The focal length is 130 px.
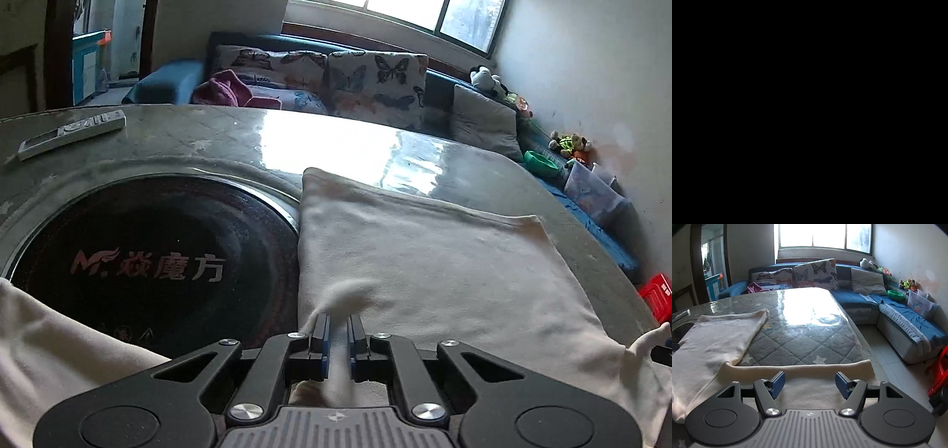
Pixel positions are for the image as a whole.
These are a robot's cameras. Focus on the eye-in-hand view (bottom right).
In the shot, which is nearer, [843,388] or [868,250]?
[843,388]

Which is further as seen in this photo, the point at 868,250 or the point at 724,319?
the point at 868,250

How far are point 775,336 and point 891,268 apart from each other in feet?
8.332

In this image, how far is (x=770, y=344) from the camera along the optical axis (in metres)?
0.244

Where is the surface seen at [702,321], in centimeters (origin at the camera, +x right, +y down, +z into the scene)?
(-38.2, -7.8, 33.3)

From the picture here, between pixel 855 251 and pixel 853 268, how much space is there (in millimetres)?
1004

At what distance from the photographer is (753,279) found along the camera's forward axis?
1.529m

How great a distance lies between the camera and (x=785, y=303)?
0.410 m

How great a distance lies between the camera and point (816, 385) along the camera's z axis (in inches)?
6.70

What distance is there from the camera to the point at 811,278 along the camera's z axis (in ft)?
5.299

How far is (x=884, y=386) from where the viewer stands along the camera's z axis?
0.073m

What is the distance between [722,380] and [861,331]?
154.7 centimetres

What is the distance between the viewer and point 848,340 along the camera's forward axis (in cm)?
25.9

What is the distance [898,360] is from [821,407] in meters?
1.319

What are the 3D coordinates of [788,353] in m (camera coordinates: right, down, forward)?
(-0.039, 0.019, 0.224)

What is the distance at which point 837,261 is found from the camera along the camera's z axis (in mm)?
1984

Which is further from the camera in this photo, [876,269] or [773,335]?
[876,269]
